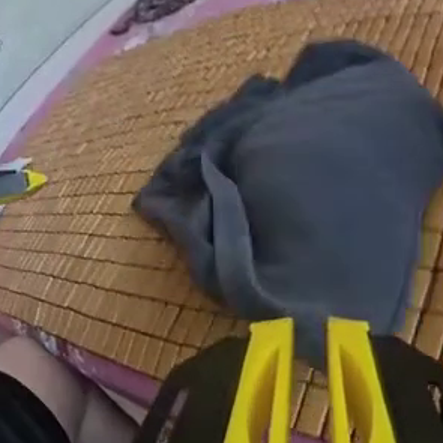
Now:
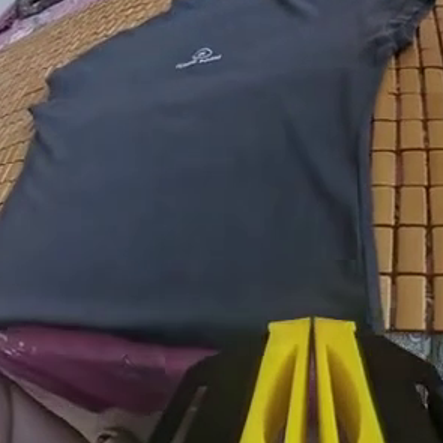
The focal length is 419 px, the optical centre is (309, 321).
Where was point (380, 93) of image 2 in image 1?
[437, 195]
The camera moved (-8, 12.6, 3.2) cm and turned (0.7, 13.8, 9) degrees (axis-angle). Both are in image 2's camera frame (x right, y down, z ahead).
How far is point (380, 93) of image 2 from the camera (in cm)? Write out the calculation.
Same point in image 1: (437, 195)
Lens distortion: too large to triangulate
Depth by eye ≈ 49.0 cm
